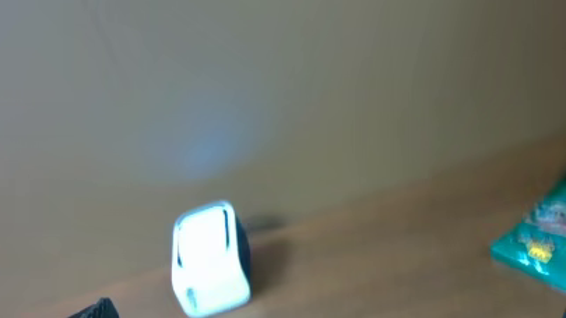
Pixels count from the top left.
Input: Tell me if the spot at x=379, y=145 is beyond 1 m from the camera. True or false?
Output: False.
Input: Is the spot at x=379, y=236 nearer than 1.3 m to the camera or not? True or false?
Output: True.
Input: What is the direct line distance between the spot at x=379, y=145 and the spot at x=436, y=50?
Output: 0.155 m.
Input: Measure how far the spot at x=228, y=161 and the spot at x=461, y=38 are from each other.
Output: 0.366 m.
